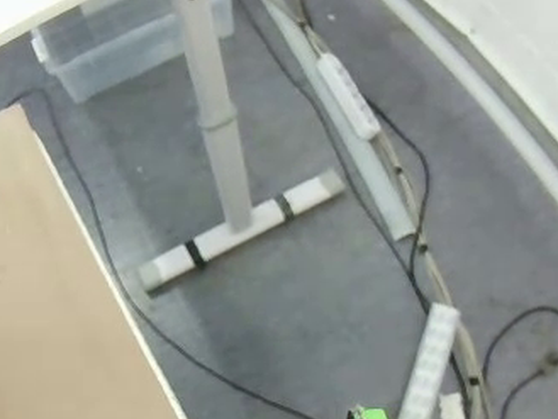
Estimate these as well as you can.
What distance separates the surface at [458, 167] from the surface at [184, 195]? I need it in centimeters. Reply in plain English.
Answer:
The estimated distance from the surface at [184, 195] to the surface at [458, 167] is 70.4 centimeters.
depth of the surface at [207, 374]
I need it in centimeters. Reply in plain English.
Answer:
The distance from the camera to the surface at [207, 374] is 130.0 centimeters.
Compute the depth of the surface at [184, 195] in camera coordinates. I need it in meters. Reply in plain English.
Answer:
Looking through the camera, the surface at [184, 195] is about 1.516 meters away.
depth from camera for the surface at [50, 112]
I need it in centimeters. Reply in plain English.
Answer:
From the viewpoint of this photo, the surface at [50, 112] is 167.3 centimeters away.
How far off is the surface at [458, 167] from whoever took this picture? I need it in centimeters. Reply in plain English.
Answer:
Looking through the camera, the surface at [458, 167] is about 154.9 centimeters away.
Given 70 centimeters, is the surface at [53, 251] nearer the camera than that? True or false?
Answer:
True
